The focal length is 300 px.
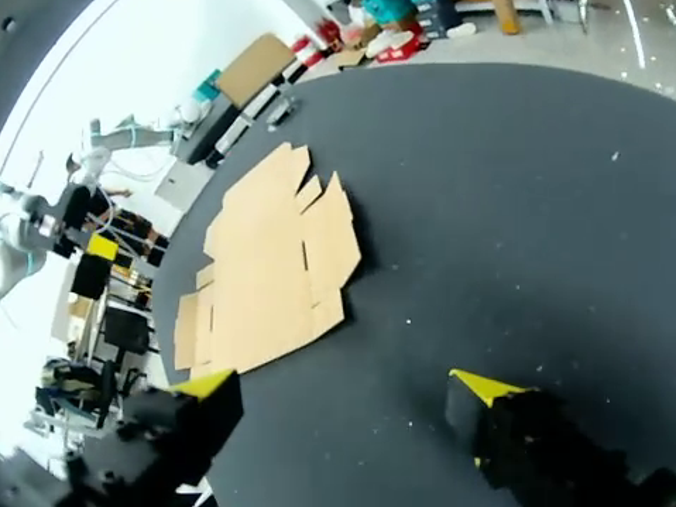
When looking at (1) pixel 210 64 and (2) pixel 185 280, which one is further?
(1) pixel 210 64

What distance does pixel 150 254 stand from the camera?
5.817ft

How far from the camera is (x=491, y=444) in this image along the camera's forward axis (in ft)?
0.200

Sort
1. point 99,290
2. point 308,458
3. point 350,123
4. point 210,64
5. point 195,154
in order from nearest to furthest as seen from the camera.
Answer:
point 308,458 < point 350,123 < point 195,154 < point 99,290 < point 210,64

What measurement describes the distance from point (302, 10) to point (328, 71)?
0.917 meters

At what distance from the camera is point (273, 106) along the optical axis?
72.0cm

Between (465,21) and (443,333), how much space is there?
2.702 meters

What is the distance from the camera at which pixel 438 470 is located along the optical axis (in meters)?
0.158

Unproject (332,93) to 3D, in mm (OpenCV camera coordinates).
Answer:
(-12, -320, 532)

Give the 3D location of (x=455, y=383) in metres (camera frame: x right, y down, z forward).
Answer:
(0.041, 0.046, 0.092)

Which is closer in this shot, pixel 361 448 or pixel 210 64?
pixel 361 448

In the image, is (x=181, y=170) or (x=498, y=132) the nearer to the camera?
(x=498, y=132)

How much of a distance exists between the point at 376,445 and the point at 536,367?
0.437 ft

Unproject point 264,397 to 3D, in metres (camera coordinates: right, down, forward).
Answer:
(-0.079, 0.153, 0.283)

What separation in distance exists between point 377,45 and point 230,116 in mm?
1604

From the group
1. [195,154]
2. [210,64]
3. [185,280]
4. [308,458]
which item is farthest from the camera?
[210,64]

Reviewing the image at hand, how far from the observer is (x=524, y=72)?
0.269m

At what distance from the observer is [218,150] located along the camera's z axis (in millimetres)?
1252

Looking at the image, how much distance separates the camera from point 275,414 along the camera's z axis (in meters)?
0.264

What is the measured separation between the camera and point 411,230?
0.889 ft

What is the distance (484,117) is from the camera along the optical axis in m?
0.277

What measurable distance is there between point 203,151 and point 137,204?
211.2 cm

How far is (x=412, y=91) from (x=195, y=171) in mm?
2565
